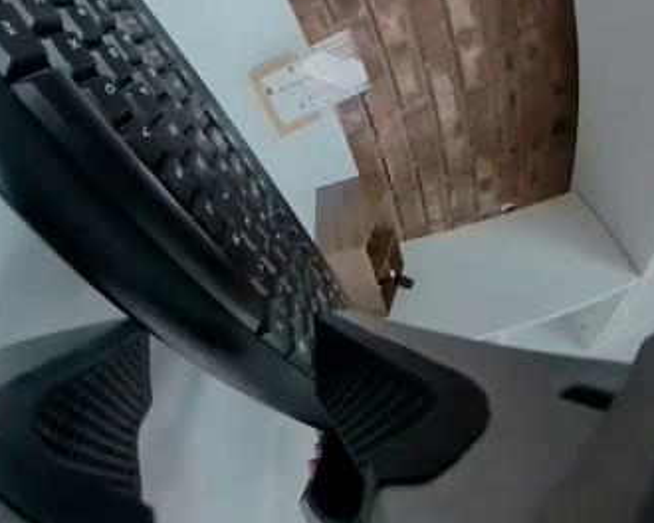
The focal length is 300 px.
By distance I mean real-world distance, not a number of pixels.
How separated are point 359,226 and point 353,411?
1.176 feet

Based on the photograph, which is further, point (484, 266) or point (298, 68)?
point (484, 266)

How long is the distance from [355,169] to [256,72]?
245mm

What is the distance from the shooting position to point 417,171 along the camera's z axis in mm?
602

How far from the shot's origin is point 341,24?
37.8 centimetres

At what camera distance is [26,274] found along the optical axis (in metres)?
0.081

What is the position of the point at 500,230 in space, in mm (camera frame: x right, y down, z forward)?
(333, -43, 577)

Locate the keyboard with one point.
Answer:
(96,86)

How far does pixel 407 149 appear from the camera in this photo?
56.1 centimetres

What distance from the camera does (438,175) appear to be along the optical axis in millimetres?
611

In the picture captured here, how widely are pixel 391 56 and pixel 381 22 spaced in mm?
58

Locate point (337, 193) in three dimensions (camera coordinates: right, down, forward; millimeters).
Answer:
(20, -111, 497)

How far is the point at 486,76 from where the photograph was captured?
0.454 m

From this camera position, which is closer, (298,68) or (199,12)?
(199,12)

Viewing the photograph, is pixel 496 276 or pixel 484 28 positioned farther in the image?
pixel 496 276

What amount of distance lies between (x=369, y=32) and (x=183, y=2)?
12.19 inches

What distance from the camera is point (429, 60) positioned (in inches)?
16.94

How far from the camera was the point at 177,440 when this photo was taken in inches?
6.61
